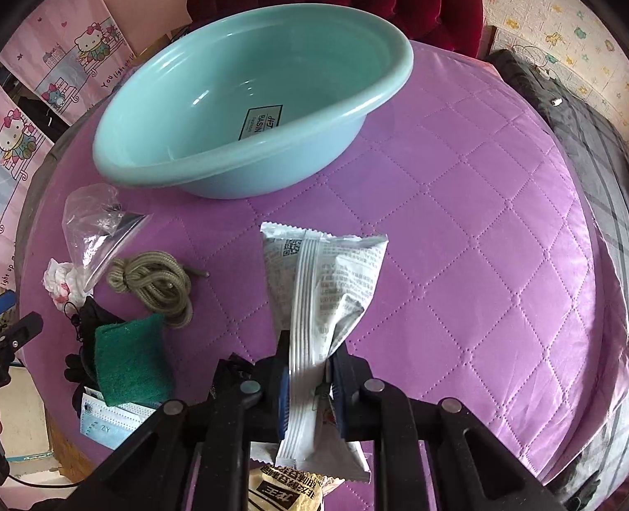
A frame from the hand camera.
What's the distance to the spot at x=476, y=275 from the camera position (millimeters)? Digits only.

159

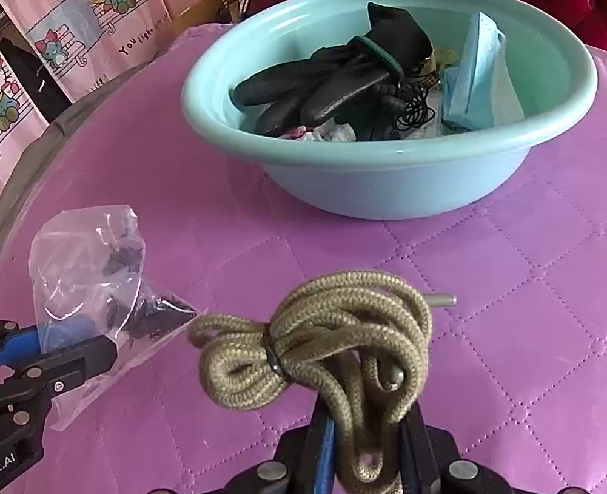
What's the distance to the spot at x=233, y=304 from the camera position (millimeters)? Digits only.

235

